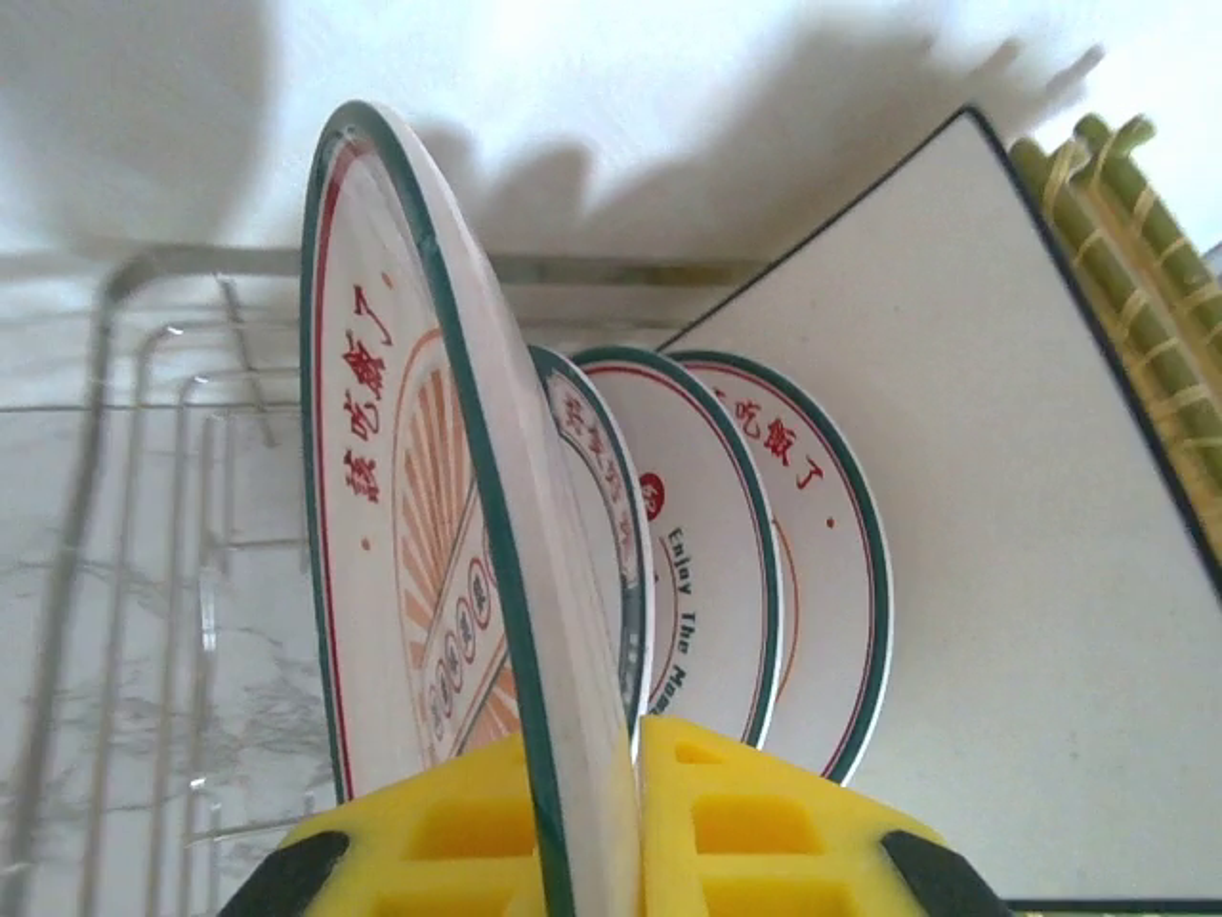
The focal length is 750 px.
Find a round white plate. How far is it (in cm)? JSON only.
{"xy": [833, 545], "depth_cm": 23.1}
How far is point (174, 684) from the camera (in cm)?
30.5
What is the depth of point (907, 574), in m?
0.223
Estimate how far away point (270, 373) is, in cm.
32.4
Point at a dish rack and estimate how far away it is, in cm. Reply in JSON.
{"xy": [184, 447], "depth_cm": 34.6}
